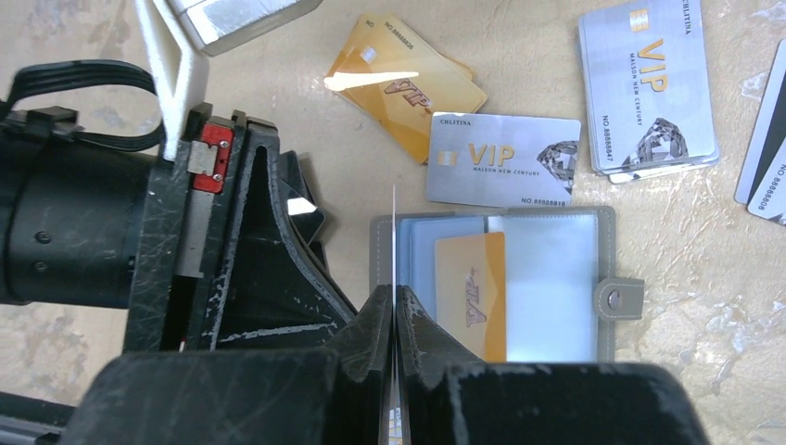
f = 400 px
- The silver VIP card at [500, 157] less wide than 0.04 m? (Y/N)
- N.
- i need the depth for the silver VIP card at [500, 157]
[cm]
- About 24.0 cm.
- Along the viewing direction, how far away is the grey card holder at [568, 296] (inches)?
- About 9.4 in.
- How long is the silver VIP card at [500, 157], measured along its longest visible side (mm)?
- About 86 mm.
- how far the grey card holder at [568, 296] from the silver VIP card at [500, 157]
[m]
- About 0.092 m.
